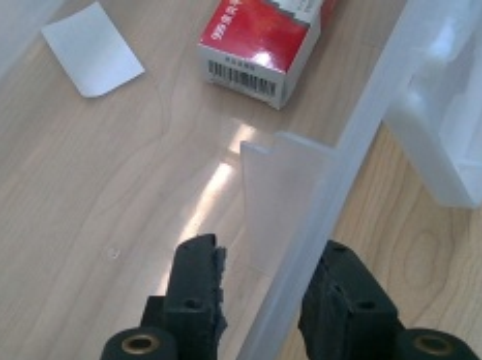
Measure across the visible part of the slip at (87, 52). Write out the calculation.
Actual span: about 3.3 cm
Edge pixels: (62, 68), (120, 33)
Apparent span = sqrt((120 - 62)^2 + (68 - 33)^2) = 68 px
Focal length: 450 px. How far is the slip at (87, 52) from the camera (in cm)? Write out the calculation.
Depth = focal length * actual span / apparent span = 450 * 3.3 / 68 = 21.8 cm
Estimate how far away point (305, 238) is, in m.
0.087
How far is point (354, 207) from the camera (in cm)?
18.3
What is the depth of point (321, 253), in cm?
9.1
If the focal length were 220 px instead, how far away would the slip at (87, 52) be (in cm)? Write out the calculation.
Depth = focal length * actual span / apparent span = 220 * 3.3 / 68 = 10.7 cm
